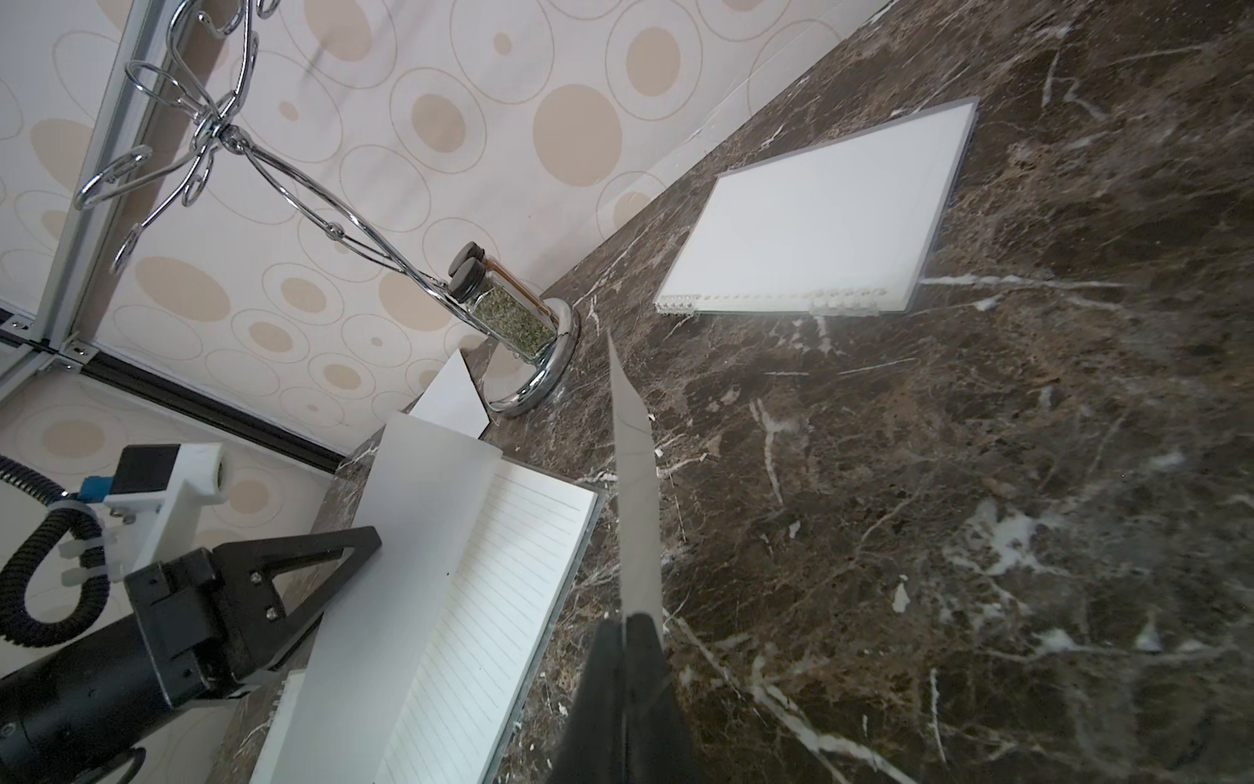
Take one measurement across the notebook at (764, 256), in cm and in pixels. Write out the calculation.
True size ≈ 21.4 cm
Edge pixels: (660, 289), (945, 200)
Size in the image = √((945 - 660)² + (289 - 200)²) = 299 px
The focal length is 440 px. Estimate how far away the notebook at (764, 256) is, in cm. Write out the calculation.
Depth = focal length × true size / size in the image = 440 × 21.4 / 299 = 31.5 cm
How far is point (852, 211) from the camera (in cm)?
30.2
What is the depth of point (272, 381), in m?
0.75
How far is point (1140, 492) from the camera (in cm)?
15.8
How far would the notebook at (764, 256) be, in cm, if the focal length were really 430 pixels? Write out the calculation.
Depth = focal length × true size / size in the image = 430 × 21.4 / 299 = 30.8 cm
